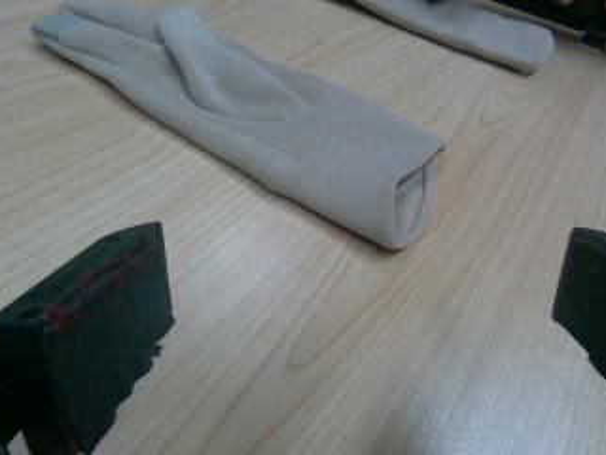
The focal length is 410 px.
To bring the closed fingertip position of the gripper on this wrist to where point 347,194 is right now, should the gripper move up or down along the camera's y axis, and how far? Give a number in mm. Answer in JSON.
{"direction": "up", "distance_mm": 22}

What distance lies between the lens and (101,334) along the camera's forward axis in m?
0.07

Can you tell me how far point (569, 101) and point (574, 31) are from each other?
6.32 inches

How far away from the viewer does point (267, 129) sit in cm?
20.9

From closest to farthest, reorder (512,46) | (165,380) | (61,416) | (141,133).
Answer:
(61,416), (165,380), (141,133), (512,46)

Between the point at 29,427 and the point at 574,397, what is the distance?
0.482 ft

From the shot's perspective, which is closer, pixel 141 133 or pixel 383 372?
pixel 383 372

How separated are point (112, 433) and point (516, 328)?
0.435 feet

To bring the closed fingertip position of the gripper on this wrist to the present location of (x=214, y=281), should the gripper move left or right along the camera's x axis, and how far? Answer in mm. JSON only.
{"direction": "left", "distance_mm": 46}

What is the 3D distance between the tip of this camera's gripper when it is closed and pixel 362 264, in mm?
46

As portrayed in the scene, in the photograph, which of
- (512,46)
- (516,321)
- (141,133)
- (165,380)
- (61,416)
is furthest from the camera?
(512,46)

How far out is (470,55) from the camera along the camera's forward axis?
305 mm

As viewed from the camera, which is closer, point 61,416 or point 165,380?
point 61,416

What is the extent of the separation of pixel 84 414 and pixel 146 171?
131 mm

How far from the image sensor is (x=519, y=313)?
0.488ft

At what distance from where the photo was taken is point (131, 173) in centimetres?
17.9

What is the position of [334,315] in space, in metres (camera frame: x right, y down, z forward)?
(0.011, 0.030, 0.141)

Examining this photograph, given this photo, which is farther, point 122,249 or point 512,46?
point 512,46

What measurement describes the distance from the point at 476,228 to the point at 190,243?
0.395ft

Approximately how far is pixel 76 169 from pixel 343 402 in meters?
0.14

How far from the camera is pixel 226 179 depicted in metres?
0.18

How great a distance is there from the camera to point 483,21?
1.081 feet

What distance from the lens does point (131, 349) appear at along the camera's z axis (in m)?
0.08

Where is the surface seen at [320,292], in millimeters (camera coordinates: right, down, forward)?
(7, 23, 147)

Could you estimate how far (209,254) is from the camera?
154 mm

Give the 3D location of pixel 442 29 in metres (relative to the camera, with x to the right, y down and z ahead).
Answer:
(0.109, -0.155, 0.315)

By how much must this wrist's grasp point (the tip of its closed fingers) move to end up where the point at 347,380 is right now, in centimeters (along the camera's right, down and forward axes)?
(-0.2, 3.9, 1.3)
